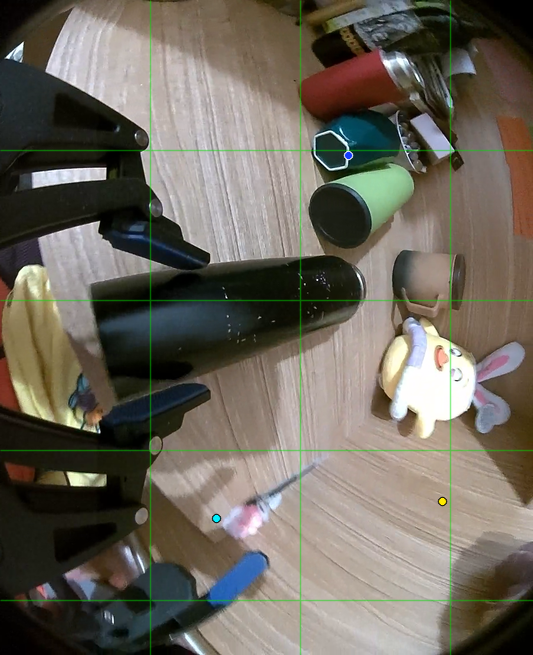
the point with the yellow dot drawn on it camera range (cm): 21.8
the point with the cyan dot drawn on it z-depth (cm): 23.6
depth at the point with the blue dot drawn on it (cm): 18.9
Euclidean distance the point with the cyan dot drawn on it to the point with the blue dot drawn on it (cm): 41.9
